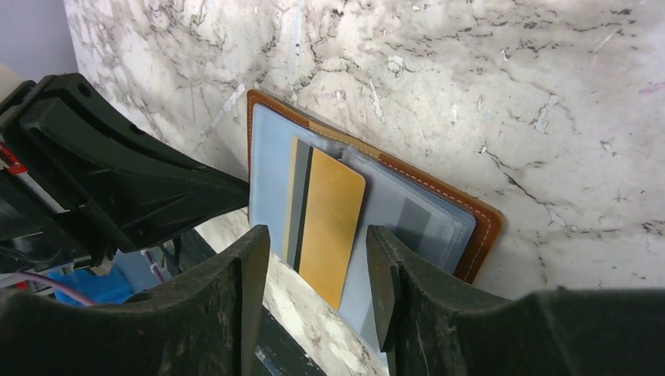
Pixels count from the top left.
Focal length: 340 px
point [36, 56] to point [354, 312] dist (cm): 64
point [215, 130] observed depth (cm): 26
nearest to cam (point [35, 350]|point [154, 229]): point [35, 350]
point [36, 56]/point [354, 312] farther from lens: point [36, 56]
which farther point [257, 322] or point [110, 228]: point [110, 228]
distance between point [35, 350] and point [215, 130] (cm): 24
